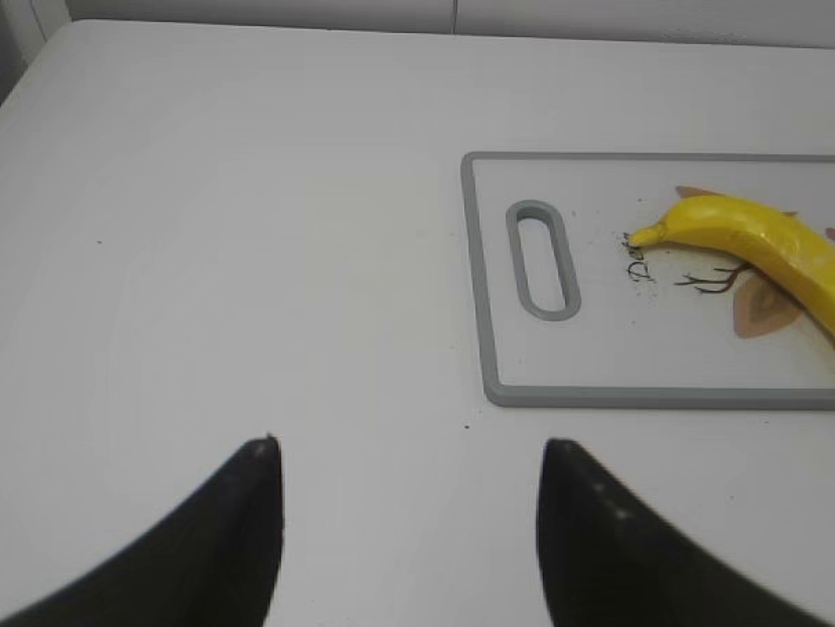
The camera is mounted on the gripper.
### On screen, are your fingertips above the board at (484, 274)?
No.

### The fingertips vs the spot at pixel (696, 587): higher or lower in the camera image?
Higher.

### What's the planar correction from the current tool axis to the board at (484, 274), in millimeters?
Right 53 millimeters; down 62 millimeters.

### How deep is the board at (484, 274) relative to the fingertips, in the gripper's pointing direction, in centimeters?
32.9 centimeters.

